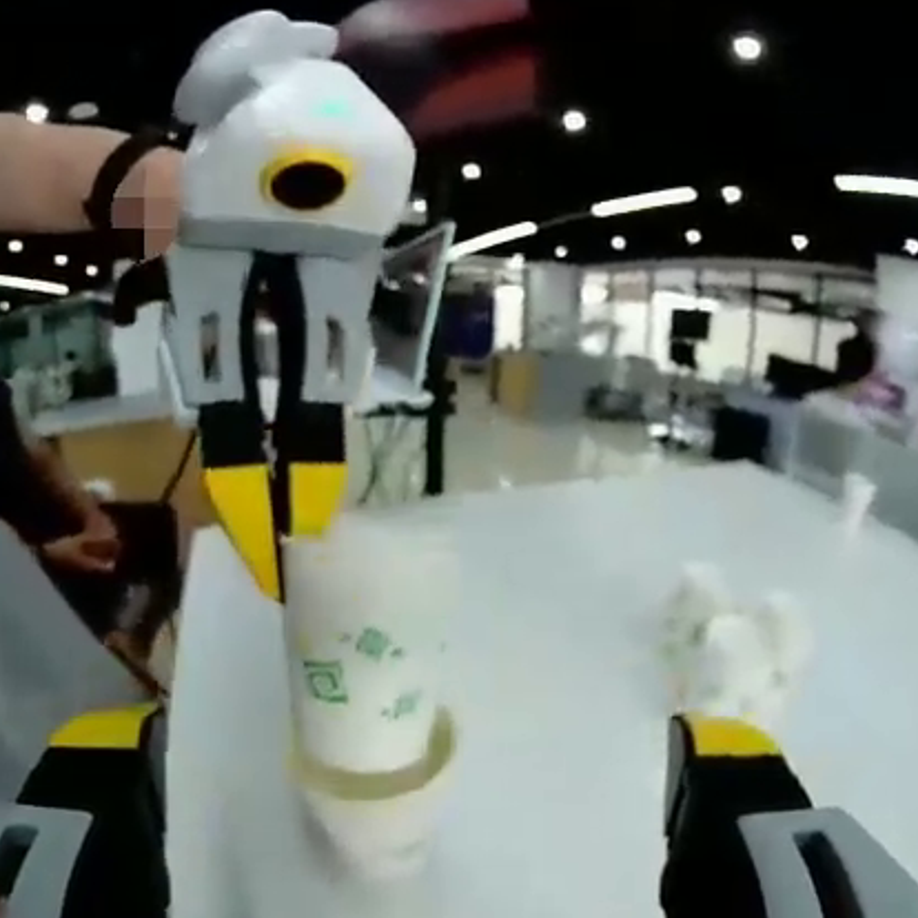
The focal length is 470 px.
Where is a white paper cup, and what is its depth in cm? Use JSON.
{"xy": [371, 590], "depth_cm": 13.8}
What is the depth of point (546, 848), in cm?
19.9
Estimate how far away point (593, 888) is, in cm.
17.0
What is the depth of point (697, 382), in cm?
409.4
